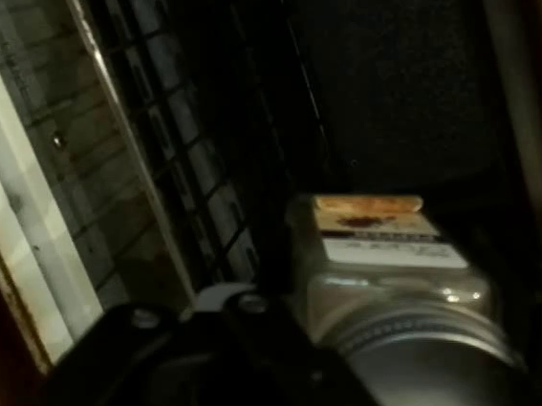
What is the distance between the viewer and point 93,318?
0.236 metres

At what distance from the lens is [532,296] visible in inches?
5.33

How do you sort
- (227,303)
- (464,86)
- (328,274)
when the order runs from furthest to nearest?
1. (464,86)
2. (328,274)
3. (227,303)

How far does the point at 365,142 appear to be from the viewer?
0.423 metres

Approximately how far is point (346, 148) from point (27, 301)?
0.250 meters

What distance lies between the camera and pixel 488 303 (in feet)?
0.485

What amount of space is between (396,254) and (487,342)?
30mm

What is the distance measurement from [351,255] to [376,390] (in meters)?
0.034

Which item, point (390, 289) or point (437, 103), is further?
point (437, 103)

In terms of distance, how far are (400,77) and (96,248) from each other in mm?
217

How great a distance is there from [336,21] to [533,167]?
0.177 m

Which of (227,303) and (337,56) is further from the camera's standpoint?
(337,56)

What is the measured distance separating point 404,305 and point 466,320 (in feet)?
0.039

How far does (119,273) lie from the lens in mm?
273

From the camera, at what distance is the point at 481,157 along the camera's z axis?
400mm

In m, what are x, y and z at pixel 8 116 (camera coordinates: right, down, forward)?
(-0.082, -0.027, 0.215)

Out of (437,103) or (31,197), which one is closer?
(31,197)

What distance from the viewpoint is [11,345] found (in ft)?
0.800

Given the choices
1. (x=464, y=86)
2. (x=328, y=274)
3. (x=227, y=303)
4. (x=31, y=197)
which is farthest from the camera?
(x=464, y=86)

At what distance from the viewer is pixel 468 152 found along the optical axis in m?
0.403

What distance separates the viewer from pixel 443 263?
0.153m

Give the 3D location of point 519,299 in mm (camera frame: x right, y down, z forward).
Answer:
(49, 19, 141)

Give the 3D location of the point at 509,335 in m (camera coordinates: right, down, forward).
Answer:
(0.048, 0.027, 0.144)
